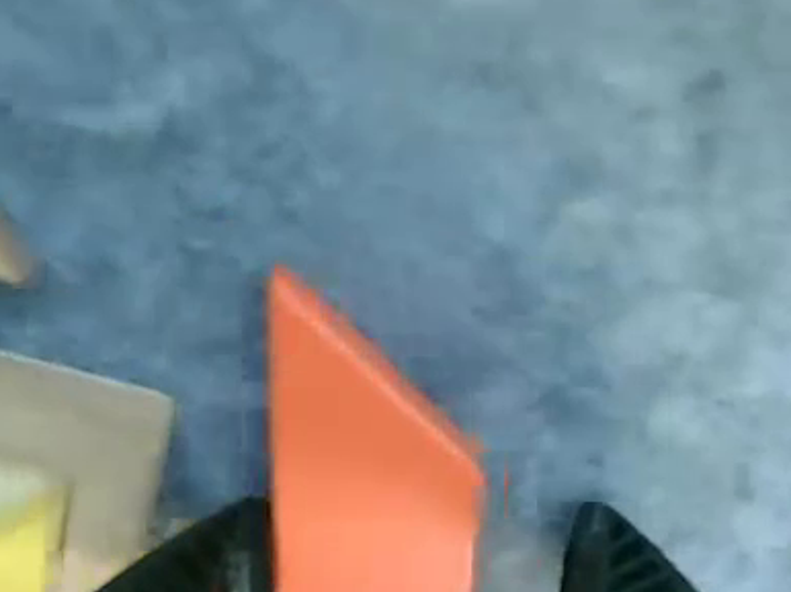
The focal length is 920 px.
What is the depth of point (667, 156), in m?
0.102
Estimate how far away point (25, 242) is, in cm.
10.8
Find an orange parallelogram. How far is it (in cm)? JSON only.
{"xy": [371, 529], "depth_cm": 10.9}
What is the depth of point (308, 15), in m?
0.097
